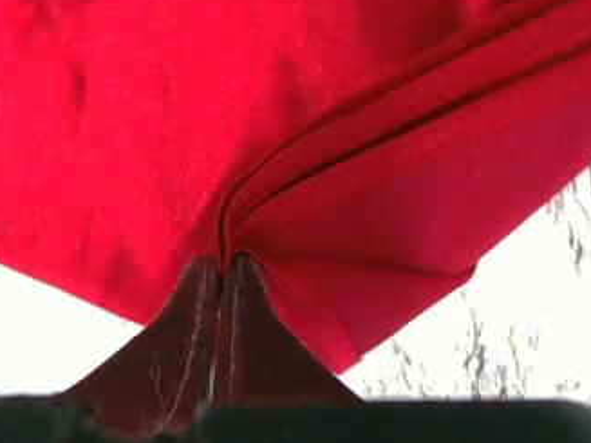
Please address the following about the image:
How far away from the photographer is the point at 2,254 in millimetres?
191

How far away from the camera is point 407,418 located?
3.4 cm

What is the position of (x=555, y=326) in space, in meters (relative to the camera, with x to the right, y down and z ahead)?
(0.067, 0.027, 0.189)

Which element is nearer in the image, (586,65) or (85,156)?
(586,65)

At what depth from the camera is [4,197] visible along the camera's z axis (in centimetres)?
18.4

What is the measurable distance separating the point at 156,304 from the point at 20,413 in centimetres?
16.0

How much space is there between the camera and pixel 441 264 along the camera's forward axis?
6.90 inches

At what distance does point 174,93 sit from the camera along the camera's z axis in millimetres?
171

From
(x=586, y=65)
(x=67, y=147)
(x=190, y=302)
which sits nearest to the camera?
(x=190, y=302)

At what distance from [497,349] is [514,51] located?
8.0 cm

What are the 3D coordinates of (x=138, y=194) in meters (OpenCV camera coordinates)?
(-0.041, -0.007, 0.181)

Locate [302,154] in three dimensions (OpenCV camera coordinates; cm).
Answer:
(0.1, -1.5, 15.8)

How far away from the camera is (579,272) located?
0.183 metres

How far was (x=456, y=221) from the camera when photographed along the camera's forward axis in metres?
0.168

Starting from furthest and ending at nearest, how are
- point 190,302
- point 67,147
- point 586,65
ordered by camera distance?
point 67,147, point 586,65, point 190,302

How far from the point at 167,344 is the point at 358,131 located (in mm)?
79

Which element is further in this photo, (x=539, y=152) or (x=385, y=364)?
(x=385, y=364)

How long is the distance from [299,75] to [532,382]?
0.104 m

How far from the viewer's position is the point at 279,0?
0.162 meters

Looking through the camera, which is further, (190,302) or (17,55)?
(17,55)

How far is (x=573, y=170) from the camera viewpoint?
0.565 ft

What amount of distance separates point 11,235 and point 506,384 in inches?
5.49
